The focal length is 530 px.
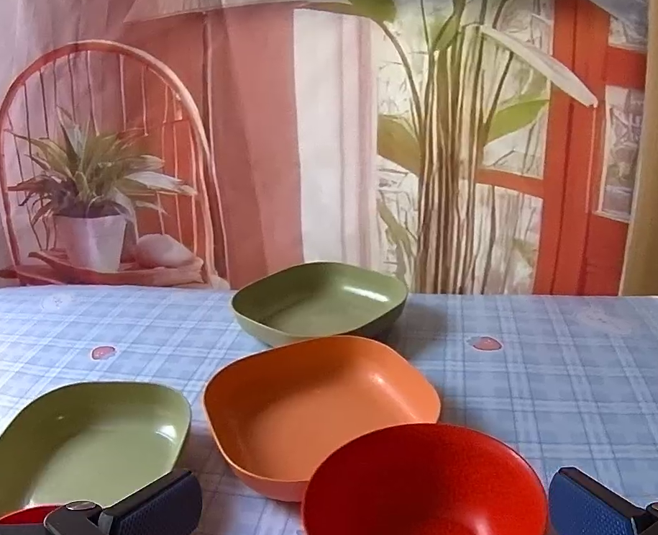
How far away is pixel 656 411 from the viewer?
35.1 centimetres

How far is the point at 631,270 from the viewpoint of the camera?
581 millimetres

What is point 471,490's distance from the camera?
10.70 inches

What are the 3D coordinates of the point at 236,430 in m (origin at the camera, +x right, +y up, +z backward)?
(-0.067, -0.114, -0.364)

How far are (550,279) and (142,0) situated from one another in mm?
624

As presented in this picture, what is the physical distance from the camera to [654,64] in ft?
1.620

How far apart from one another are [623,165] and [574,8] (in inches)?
7.40

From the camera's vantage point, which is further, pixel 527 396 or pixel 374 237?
pixel 374 237

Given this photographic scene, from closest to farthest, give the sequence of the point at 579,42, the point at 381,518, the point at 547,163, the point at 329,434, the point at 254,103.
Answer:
1. the point at 381,518
2. the point at 329,434
3. the point at 579,42
4. the point at 547,163
5. the point at 254,103

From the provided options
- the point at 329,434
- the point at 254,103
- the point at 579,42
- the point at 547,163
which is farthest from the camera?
the point at 254,103

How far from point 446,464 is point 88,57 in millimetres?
687

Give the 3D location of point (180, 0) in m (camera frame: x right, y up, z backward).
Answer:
(-0.189, 0.340, -0.601)

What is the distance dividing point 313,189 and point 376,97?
0.457ft

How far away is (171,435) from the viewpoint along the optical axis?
36.1 centimetres

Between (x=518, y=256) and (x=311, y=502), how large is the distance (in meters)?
0.453

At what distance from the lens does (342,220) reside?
670 mm

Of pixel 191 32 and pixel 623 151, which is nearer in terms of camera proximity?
pixel 623 151

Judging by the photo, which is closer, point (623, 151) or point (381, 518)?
point (381, 518)

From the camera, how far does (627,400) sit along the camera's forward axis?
36.8cm

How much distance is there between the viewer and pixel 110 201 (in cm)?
73.6

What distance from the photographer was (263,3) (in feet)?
1.910

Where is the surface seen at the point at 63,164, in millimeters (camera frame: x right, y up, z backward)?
(-400, 166, -733)

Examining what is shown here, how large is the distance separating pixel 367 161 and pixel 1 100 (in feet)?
1.965
